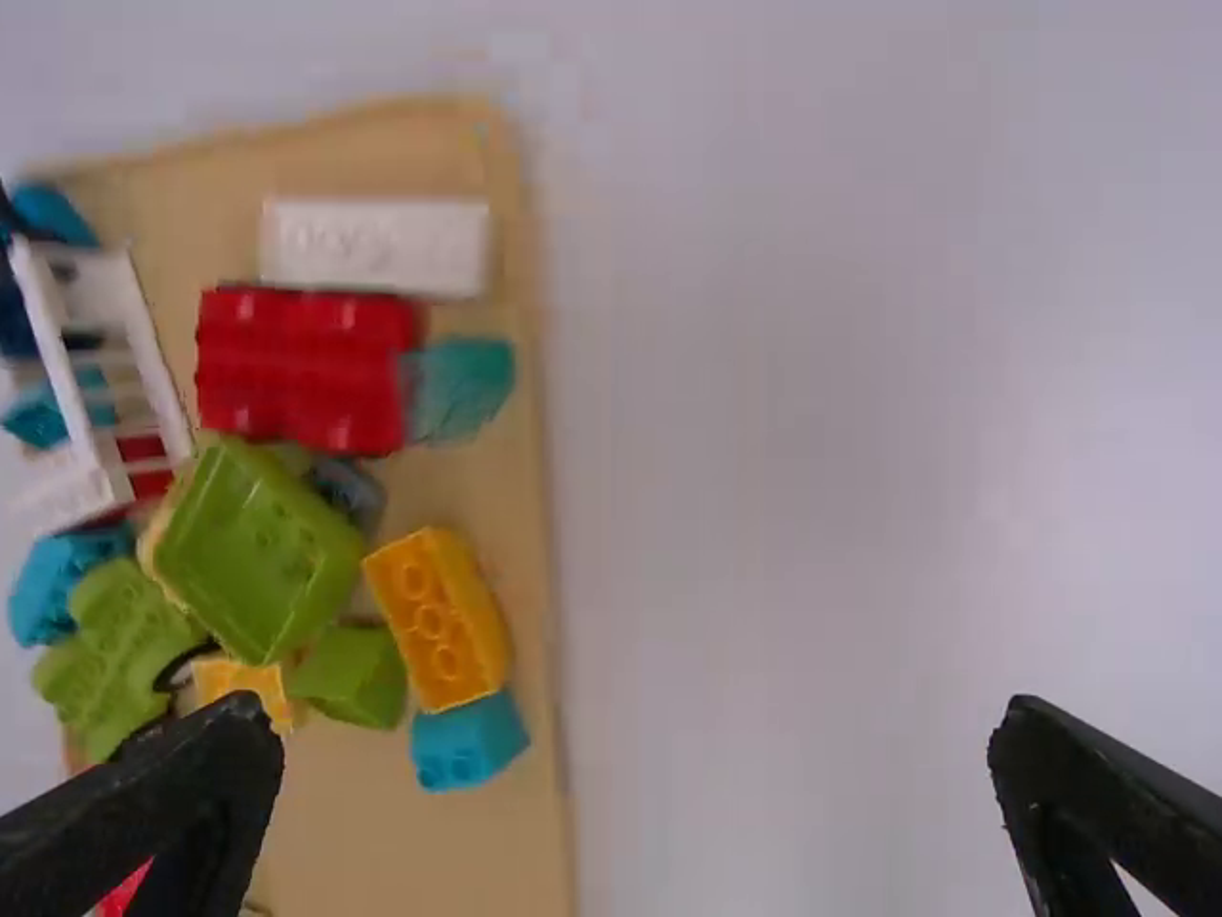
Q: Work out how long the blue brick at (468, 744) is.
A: 1.7 in
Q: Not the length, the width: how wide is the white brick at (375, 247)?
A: 1.3 in
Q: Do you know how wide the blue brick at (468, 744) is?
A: 1.1 in
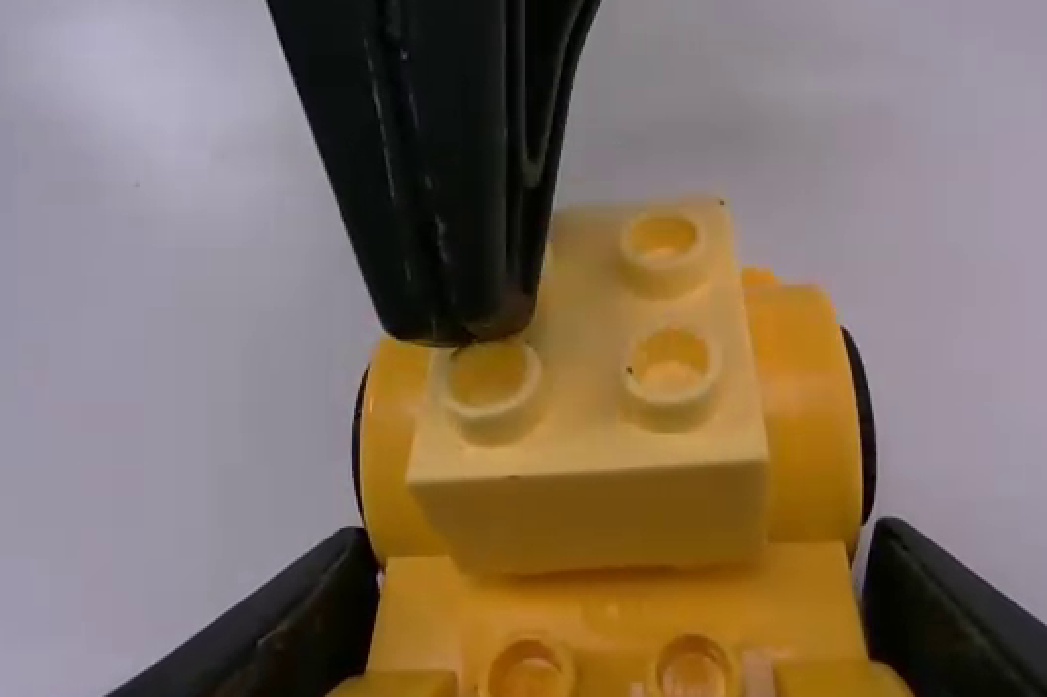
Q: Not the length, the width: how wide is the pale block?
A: 1.3 in
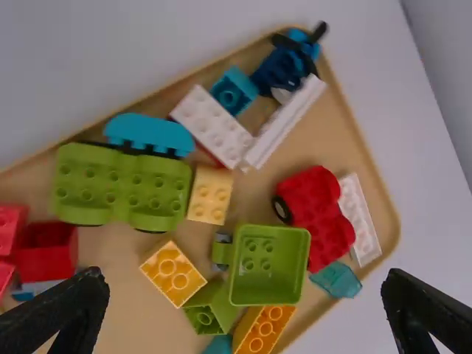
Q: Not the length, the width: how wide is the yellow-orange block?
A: 1.3 in
